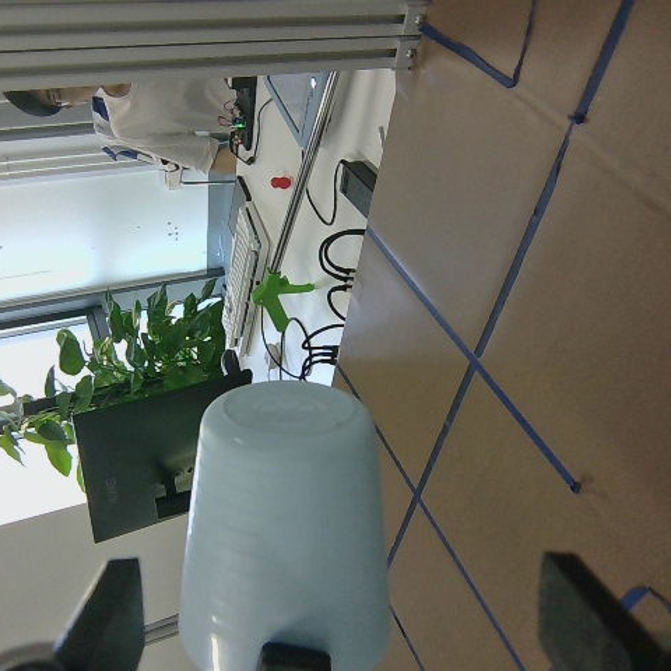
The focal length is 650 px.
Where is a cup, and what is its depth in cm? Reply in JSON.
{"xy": [285, 524], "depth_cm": 21.0}
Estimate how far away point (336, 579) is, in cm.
21.4
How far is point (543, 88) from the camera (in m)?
0.494
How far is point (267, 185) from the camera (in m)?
1.281
